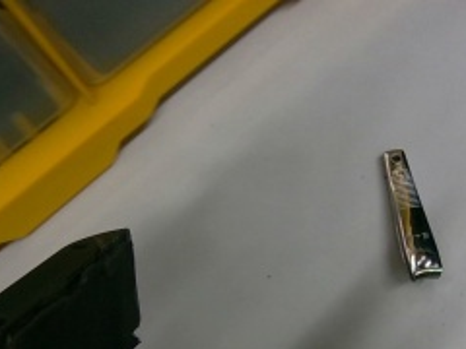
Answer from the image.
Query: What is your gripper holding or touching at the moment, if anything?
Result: My gripper doesn't appear to be holding anything.
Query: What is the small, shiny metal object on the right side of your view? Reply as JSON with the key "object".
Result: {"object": "nail clipper"}
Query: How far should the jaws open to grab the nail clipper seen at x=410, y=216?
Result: The nail clipper seen at x=410, y=216 has a width of 1.2 cm.
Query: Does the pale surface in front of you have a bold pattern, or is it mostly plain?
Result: The pale surface is mostly plain, with only soft shadows and a tiny dark speck.
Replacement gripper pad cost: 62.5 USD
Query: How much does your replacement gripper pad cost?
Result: 62.5 USD
